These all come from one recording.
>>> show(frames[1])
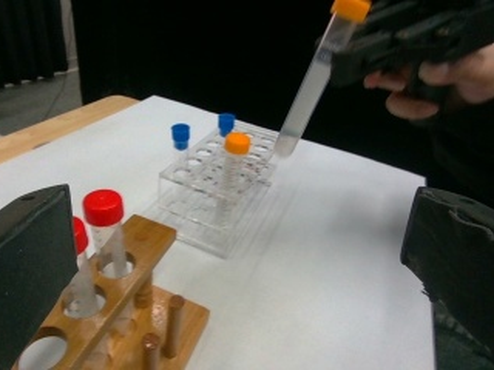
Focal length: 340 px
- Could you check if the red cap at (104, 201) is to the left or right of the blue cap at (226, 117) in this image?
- left
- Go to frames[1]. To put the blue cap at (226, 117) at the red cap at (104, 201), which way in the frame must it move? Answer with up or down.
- down
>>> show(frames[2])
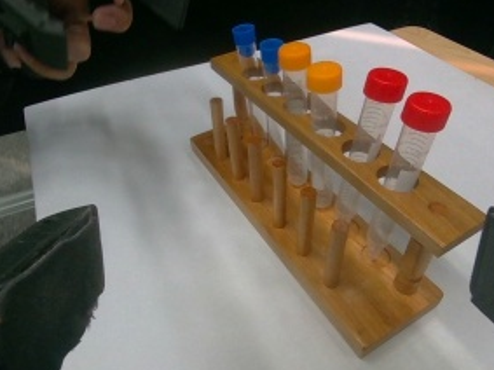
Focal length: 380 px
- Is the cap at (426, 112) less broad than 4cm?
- yes
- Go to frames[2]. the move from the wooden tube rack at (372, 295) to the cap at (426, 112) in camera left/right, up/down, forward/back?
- 0cm right, 10cm up and 6cm back
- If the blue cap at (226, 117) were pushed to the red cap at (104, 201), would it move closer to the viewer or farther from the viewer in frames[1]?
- closer
